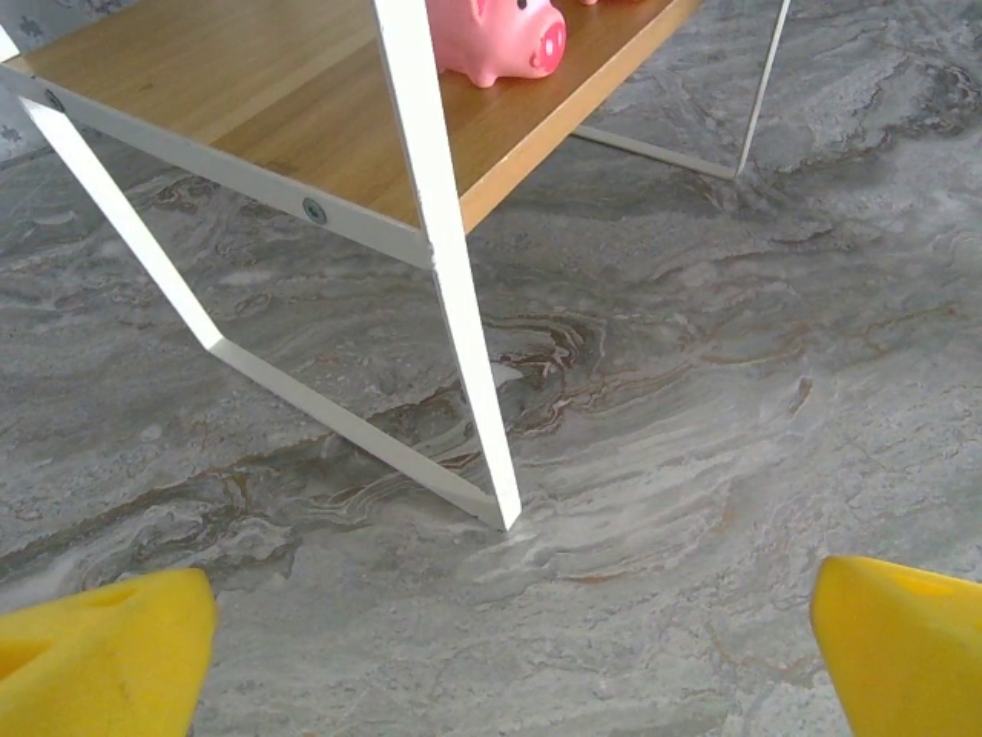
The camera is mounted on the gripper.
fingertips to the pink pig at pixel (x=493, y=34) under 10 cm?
no
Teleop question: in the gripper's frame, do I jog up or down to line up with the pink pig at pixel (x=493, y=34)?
up
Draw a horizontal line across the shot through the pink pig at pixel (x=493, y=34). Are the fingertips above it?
no
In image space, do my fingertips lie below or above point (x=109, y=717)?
above
